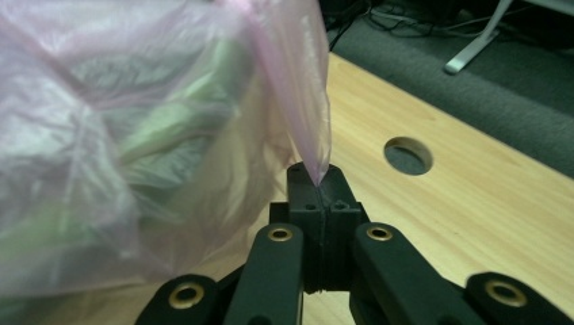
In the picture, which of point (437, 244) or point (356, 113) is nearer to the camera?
point (437, 244)

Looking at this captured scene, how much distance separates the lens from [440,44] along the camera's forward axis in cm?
155.4

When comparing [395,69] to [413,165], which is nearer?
[413,165]

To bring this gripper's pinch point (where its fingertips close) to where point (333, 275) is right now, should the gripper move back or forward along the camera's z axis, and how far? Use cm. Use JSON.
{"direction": "back", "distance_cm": 3.2}

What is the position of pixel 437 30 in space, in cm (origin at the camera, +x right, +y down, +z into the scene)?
(83.8, -73.0, 161.6)

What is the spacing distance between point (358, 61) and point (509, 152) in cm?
126.1

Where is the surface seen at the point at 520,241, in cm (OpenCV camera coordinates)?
(19.9, 6.7, 24.8)

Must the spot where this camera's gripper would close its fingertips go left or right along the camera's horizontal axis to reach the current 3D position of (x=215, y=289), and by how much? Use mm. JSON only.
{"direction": "left", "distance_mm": 22}

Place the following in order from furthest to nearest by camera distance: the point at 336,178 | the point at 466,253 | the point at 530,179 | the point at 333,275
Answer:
the point at 530,179 > the point at 466,253 > the point at 336,178 > the point at 333,275

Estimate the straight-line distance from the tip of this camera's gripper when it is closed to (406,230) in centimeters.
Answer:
17.6

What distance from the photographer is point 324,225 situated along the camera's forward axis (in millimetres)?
80

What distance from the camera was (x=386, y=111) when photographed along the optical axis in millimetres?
336

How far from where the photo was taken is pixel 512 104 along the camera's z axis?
129.6cm

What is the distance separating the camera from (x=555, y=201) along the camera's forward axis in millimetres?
273

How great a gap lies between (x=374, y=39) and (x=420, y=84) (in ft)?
1.279

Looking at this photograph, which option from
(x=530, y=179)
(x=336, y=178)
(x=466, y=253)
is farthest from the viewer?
(x=530, y=179)

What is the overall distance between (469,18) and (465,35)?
10.7 centimetres

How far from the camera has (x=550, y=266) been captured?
0.237 metres

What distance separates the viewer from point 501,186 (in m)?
0.280

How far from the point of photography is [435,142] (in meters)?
0.311

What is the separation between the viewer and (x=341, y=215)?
0.079 m

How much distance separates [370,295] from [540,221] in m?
0.284

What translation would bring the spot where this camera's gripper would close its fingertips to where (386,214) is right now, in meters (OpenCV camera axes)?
(0.080, 0.039, 0.147)

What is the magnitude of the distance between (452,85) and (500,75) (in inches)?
10.83

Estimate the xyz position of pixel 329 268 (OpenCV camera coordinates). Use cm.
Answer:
(1.2, 2.9, 8.0)

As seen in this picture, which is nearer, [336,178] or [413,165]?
[336,178]

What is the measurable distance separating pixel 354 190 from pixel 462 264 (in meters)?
0.104
